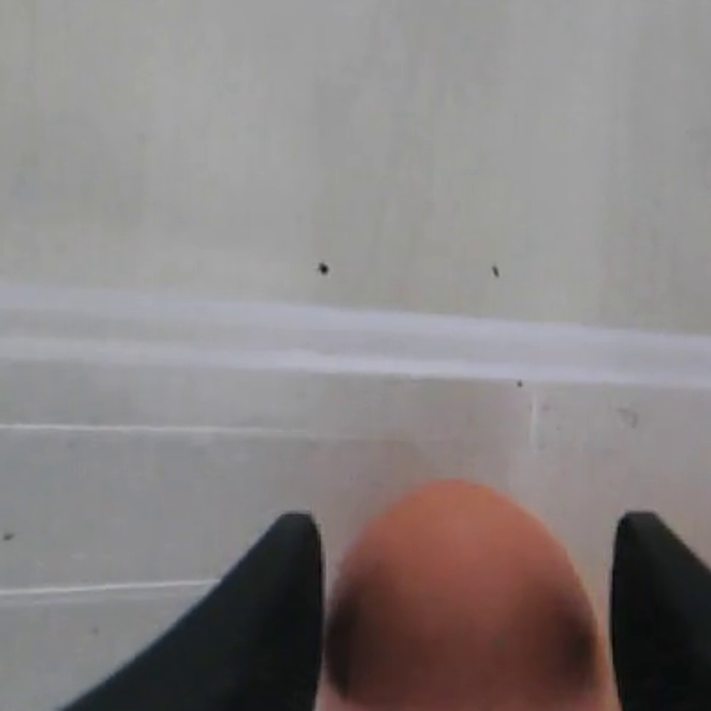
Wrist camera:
1. Could you work out the full three-part move from my fingertips to the brown egg at column 467, row 660?
1 mm to the left; 4 mm down; 12 mm back.
